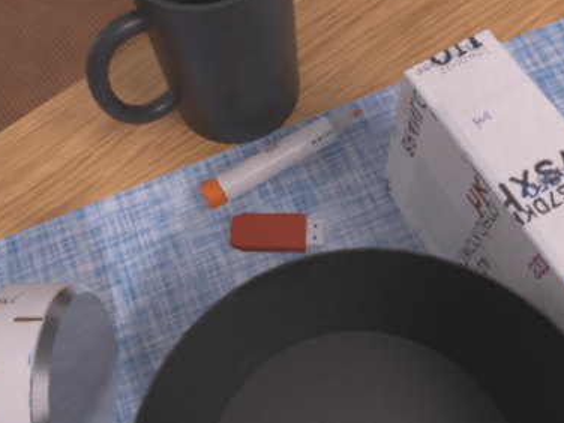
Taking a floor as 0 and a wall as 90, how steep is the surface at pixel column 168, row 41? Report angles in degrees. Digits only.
90
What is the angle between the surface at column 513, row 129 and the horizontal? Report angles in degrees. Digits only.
0
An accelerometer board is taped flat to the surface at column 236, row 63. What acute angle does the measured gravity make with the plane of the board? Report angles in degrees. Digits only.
0
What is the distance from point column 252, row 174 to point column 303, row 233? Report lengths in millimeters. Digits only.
41
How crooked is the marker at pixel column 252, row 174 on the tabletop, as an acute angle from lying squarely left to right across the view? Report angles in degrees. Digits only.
31
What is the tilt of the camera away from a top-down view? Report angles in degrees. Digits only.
24
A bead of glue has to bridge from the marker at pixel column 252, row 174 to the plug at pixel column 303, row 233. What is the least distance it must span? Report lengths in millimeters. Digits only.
9
